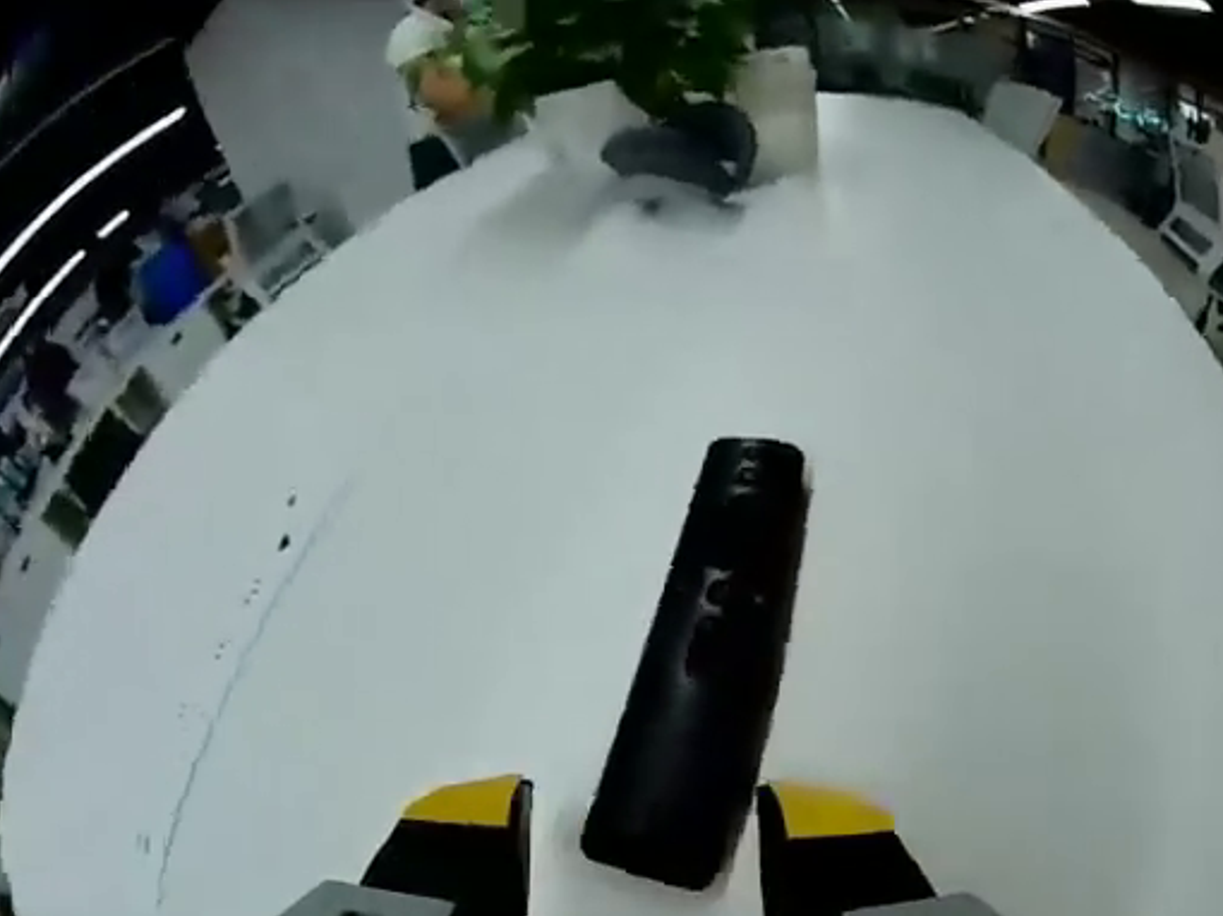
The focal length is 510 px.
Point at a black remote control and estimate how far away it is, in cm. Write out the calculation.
Position in the image: (708, 658)
Opposite edges: (647, 638), (777, 681)
Apparent span = √((777 - 647)² + (681 - 638)²) = 137 px
True span ≈ 4.1 cm
Depth = focal length · true span / apparent span = 510 · 4.1 / 137 = 15.3 cm
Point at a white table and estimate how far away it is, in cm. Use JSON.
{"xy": [1058, 634], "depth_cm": 13.2}
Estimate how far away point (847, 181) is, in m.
0.40
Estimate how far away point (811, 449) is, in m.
0.20
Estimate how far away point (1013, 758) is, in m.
0.12
